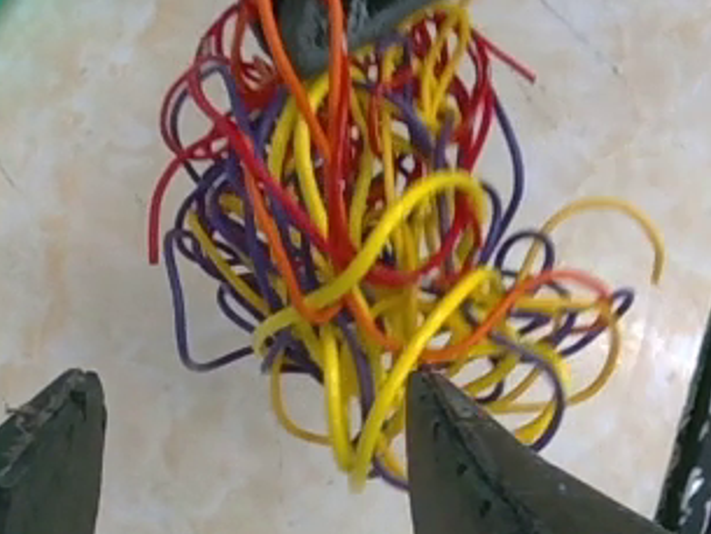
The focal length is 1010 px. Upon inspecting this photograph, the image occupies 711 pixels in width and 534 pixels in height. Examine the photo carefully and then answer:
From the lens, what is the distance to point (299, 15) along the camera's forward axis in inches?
6.72

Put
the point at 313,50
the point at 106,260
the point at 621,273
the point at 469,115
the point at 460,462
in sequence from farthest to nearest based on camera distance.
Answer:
1. the point at 621,273
2. the point at 106,260
3. the point at 469,115
4. the point at 313,50
5. the point at 460,462

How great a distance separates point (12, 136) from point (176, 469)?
153 millimetres

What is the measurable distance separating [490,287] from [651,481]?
0.773 feet

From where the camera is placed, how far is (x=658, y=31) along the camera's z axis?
45.6cm

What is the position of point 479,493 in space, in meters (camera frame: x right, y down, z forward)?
(0.012, 0.022, 0.102)

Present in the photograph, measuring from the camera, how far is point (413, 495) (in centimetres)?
14.0

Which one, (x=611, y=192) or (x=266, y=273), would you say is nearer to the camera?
(x=266, y=273)

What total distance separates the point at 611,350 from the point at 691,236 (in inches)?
2.70

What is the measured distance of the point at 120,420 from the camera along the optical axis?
377mm

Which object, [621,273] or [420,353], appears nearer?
[420,353]

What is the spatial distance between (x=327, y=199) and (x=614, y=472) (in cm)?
26.1

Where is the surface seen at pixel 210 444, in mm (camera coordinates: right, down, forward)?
(-56, 67, 379)

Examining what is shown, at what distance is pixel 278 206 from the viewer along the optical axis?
0.173m

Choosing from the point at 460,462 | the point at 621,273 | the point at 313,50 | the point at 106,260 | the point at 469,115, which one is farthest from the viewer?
the point at 621,273

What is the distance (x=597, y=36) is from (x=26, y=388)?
0.284 m

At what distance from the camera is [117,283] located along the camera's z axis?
0.393 meters

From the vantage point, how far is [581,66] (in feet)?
1.464

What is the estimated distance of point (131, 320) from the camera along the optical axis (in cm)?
38.9

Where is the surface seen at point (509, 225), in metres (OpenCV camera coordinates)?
(0.061, -0.017, 0.417)

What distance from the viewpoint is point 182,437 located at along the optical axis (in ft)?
1.242
